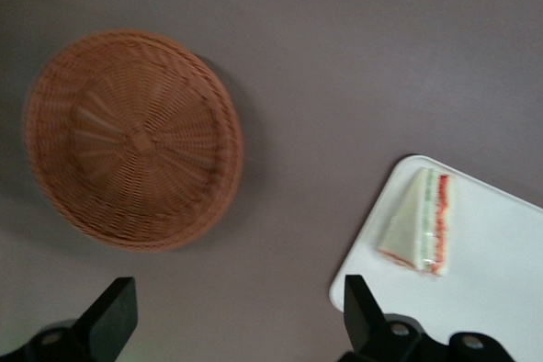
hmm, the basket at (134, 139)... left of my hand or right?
left
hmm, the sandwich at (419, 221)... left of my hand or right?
right
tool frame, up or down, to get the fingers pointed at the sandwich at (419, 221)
down
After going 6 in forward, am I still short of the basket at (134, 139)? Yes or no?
yes
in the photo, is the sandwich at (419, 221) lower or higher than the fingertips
higher
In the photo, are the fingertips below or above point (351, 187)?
below
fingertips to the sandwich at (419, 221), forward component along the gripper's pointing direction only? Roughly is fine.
33 cm
